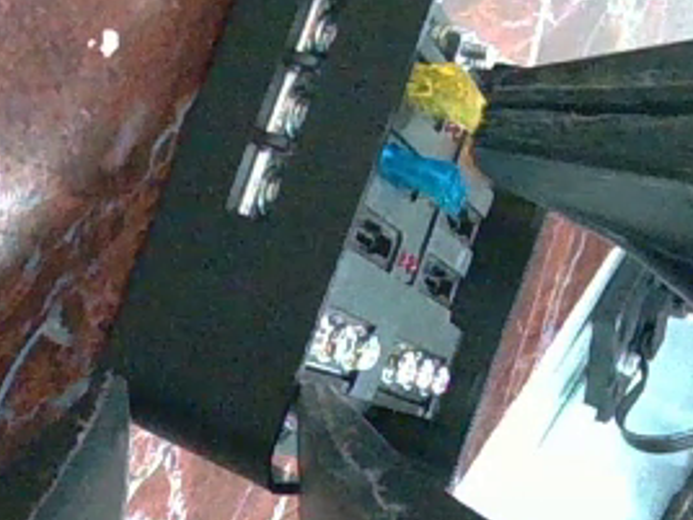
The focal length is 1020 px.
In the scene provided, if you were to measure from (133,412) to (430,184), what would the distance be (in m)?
0.056

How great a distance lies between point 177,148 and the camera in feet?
0.498

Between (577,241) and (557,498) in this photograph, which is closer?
(577,241)

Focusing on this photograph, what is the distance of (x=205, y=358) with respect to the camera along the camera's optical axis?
0.139 metres

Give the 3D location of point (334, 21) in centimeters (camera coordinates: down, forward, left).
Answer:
(-3.4, 14.6, 0.2)

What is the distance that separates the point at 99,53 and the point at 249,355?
4.5cm

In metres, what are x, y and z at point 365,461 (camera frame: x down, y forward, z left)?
(0.022, 0.111, -0.002)

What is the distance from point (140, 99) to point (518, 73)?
0.185 feet

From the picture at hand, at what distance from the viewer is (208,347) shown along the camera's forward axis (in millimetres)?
139

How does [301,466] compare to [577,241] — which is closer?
[301,466]

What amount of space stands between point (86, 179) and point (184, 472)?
0.215 feet

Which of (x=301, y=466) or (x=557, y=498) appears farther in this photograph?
(x=557, y=498)

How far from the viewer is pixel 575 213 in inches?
6.20

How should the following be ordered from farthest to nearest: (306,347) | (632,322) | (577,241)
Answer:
(632,322), (577,241), (306,347)

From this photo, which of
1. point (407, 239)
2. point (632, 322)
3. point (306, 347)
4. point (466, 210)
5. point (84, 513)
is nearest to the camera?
point (84, 513)

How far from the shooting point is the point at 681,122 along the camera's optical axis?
0.134 metres

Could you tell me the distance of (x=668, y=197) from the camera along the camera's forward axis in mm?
136

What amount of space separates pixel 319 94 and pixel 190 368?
0.139 ft

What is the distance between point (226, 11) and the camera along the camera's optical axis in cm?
15.4

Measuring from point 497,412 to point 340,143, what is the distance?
0.720 ft

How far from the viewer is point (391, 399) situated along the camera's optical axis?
0.630ft

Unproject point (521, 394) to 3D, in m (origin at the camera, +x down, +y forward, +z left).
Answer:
(0.047, 0.362, -0.060)

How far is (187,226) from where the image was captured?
0.477 ft
